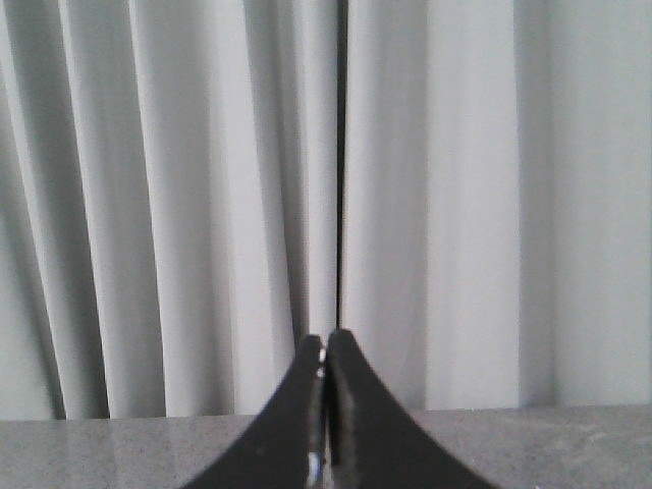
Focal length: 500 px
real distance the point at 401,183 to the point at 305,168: 0.130m
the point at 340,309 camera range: 0.670m
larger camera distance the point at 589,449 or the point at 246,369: the point at 246,369
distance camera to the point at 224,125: 0.650m
